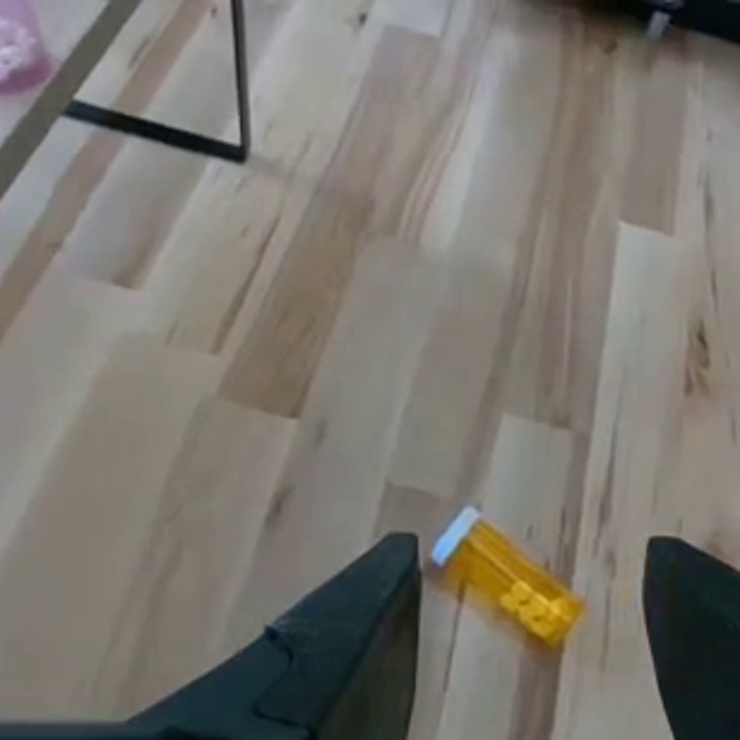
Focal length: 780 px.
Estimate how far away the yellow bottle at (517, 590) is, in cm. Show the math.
Physical size ≈ 6.3 cm
Endpoints: (448, 530), (566, 632)
Size in the image = √((566 − 448)² + (632 − 530)²) = 156 px
Distance from the camera = focal length × physical size / size in the image = 780 × 6.3 / 156 = 31.5 cm
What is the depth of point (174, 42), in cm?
44.3
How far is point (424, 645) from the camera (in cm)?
30.9
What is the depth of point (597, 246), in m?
0.428
